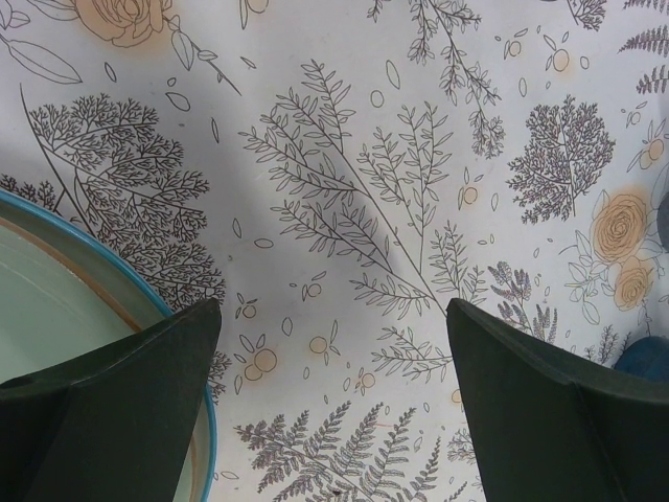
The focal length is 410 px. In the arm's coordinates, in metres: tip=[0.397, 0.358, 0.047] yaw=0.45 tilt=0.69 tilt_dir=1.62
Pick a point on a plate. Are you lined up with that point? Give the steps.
Plate: pixel (115, 298)
Going straight down, the gripper lands at: (311, 285)
Error right in the image ≈ -0.075 m
Error up in the image ≈ 0.004 m
Image right, in the arm's axes = (cos(yaw), sin(yaw)) = (cos(0.45), sin(0.45)) = (0.900, 0.435)
Image up, in the arm's axes = (-sin(yaw), cos(yaw)) = (-0.435, 0.900)
Move = error right × image right + error up × image up = -0.075 × (0.900, 0.435) + 0.004 × (-0.435, 0.900) = (-0.069, -0.029) m
New position = tip + move = (0.397, 0.358) + (-0.069, -0.029) = (0.328, 0.329) m
Distance to move = √((-0.069)² + (-0.029)²) = 0.075 m
Lined up (within 0.02 m)? 0.075 ≥ 0.02, so no
